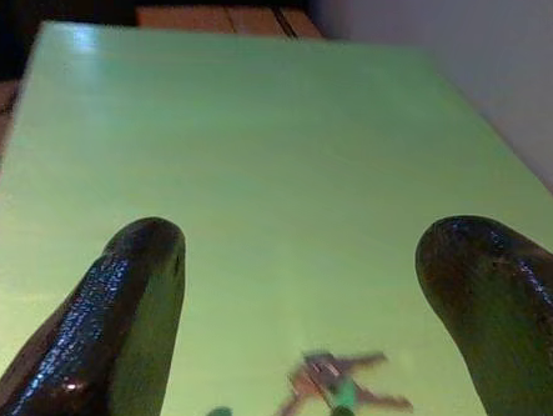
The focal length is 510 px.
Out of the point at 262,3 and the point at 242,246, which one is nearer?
the point at 242,246

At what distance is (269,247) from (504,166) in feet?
0.81

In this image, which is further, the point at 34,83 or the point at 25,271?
the point at 34,83

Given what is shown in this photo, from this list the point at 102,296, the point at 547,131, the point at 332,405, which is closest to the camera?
the point at 102,296

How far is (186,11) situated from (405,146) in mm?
563

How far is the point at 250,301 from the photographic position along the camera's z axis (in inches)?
11.92

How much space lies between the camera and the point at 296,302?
12.05 inches

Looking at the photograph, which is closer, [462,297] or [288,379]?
[462,297]

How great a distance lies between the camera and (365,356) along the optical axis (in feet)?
0.93

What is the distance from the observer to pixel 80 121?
1.353 feet

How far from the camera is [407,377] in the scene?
27.8 cm

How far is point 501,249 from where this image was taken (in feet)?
0.27

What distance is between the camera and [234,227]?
1.139 ft

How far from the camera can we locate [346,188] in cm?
39.6

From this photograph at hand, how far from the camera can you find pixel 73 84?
1.485 feet

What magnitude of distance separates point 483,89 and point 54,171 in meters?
0.41

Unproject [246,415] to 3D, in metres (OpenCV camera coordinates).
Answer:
(-0.015, 0.104, 0.252)

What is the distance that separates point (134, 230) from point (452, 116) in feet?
1.53

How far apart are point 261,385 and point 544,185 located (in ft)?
1.06

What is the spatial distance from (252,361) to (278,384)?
0.02m

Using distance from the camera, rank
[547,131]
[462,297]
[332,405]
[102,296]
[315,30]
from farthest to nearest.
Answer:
[315,30], [547,131], [332,405], [462,297], [102,296]

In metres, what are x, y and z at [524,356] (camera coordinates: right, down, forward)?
(0.035, 0.021, 0.071)

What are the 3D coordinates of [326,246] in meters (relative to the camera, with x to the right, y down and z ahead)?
(0.034, 0.026, 0.344)
